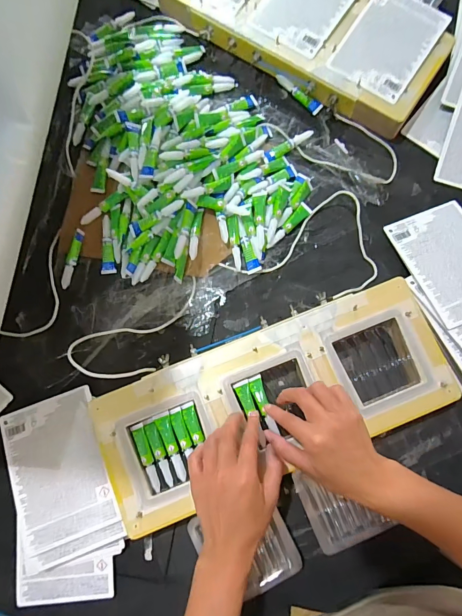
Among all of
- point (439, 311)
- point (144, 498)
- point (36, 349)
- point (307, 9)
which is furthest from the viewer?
point (307, 9)

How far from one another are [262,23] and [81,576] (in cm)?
77.9

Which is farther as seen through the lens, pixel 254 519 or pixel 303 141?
pixel 303 141

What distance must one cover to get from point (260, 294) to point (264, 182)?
0.528ft

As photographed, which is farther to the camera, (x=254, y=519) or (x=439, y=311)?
(x=439, y=311)

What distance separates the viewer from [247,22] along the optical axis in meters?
0.554

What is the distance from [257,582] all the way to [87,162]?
1.975ft

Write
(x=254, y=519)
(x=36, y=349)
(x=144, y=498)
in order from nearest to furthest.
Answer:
(x=254, y=519) < (x=144, y=498) < (x=36, y=349)

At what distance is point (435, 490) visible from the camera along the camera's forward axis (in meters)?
0.334

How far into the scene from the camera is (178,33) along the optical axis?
1.964 ft

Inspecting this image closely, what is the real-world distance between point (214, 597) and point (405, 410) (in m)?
0.289

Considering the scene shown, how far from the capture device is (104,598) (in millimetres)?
401

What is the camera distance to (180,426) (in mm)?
419

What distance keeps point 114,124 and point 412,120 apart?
1.440 feet

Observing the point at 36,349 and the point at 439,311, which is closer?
the point at 439,311

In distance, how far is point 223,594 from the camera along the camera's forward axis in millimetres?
307

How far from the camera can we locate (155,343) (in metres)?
0.482

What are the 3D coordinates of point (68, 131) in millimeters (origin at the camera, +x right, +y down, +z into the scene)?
(-240, -259, 565)

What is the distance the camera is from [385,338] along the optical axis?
1.435 ft

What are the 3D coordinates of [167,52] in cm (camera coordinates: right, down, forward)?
(-9.4, -38.6, 58.2)

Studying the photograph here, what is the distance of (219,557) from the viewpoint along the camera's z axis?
320 millimetres

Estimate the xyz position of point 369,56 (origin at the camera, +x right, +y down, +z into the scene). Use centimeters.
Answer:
(19.9, -35.4, 52.6)

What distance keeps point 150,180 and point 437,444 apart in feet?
1.694
